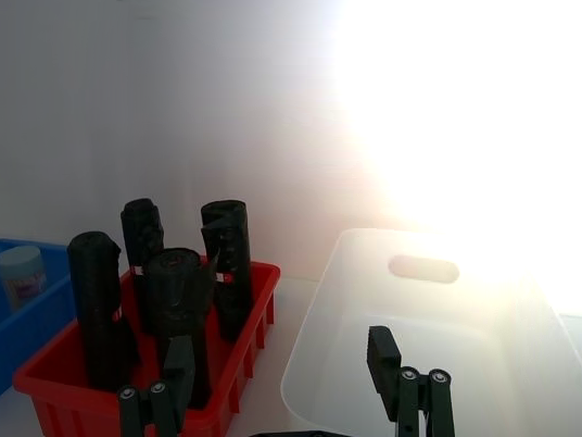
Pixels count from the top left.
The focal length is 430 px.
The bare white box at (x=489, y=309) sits 500 millimetres from the camera.
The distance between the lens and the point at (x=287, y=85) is 525 millimetres.
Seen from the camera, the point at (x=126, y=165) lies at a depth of 623 millimetres.
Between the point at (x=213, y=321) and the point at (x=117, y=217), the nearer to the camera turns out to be the point at (x=213, y=321).
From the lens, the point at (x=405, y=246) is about 519 millimetres away.
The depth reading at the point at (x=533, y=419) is 364 millimetres.
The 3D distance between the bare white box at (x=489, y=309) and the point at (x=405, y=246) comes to 116 millimetres.
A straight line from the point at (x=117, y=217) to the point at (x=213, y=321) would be 267 millimetres long.
